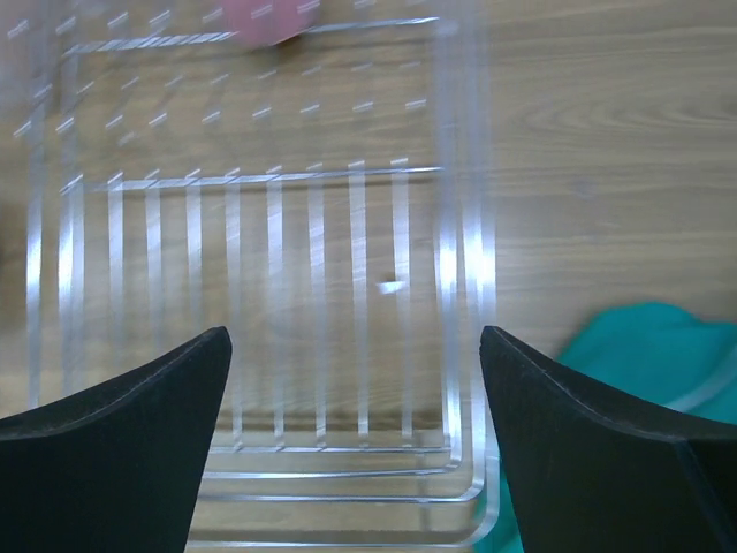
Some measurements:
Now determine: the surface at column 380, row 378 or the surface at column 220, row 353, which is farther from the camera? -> the surface at column 380, row 378
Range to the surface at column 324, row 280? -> 343 mm
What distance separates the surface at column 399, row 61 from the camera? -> 346 mm
